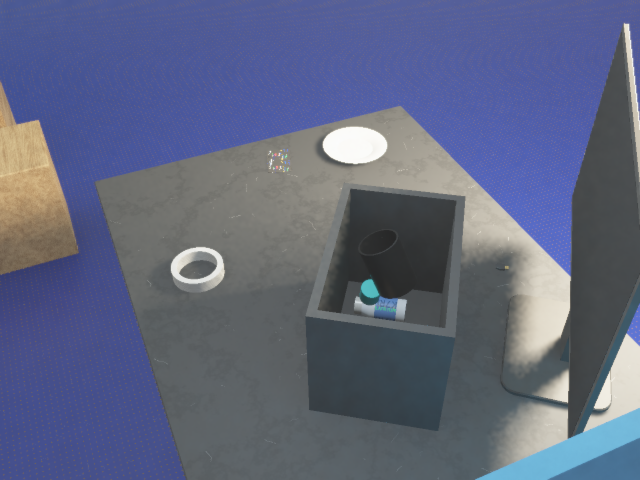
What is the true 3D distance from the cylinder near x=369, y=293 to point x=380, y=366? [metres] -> 0.205
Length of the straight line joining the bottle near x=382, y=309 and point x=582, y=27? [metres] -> 3.059
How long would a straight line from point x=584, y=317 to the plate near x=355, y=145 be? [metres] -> 0.799
